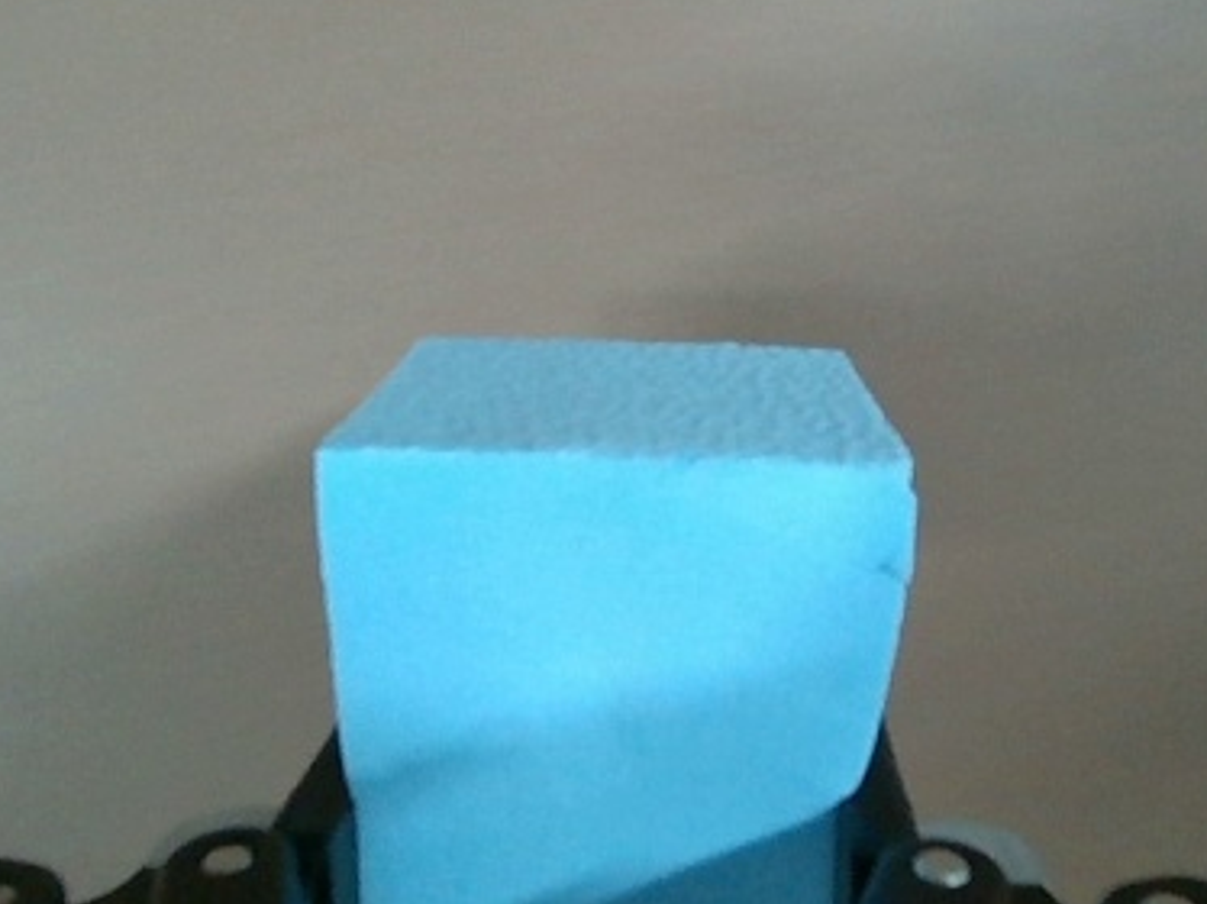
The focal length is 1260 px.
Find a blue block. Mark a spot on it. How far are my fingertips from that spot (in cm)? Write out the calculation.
Where the fingertips would meet: pixel (615, 803), depth: about 16.4 cm
Blue block: pixel (614, 560), depth: about 11.2 cm
Ahead = object depth - fingertip depth = 11.2 - 16.4 = -5.2 cm
Right of the fingertips: about 0.3 cm
Down from the fingertips: about -4.2 cm
Straight-line distance = sqrt(ahead^2 + right^2 + down^2) = sqrt((-5.2)^2 + 0.3^2 + (-4.2)^2) = 6.7 cm
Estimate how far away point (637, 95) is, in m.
0.247
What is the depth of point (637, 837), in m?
0.119
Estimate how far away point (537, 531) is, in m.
0.111
